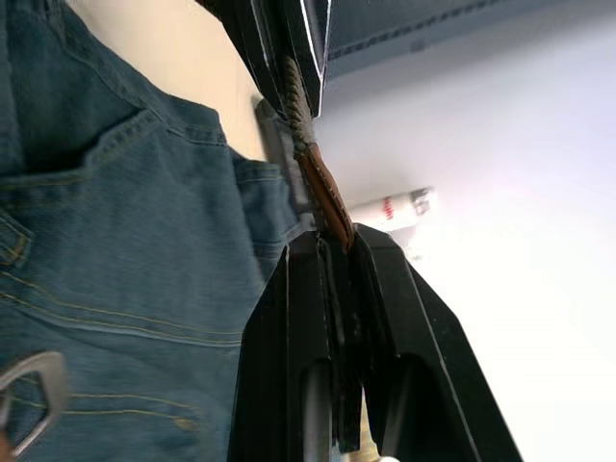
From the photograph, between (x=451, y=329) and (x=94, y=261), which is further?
(x=94, y=261)

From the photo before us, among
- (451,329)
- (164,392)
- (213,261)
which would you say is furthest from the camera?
(213,261)

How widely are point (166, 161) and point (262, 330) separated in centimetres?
19.2

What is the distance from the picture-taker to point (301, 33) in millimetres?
94

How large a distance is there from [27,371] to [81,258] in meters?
0.046

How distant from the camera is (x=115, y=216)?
6.92 inches

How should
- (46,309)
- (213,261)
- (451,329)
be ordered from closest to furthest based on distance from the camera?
1. (451,329)
2. (46,309)
3. (213,261)

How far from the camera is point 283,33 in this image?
9.7 centimetres

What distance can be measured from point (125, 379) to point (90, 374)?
20mm

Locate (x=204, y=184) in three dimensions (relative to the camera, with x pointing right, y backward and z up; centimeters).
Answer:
(-7.0, -26.8, 2.9)

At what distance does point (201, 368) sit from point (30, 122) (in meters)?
0.156

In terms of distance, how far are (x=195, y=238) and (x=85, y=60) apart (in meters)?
0.115

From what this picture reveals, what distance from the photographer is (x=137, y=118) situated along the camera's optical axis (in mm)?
210

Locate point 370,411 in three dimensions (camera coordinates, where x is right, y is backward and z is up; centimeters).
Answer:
(1.2, -6.5, -3.2)

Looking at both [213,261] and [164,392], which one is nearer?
[164,392]

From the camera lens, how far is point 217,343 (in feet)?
0.820

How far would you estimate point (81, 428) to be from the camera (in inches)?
5.34

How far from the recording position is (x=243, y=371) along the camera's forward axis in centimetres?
5.9

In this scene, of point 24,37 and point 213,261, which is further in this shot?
point 213,261

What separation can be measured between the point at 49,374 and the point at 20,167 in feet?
0.246

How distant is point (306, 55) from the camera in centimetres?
9.7

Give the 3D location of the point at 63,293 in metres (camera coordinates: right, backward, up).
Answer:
(-0.089, -0.139, -0.026)

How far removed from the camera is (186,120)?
0.875 feet
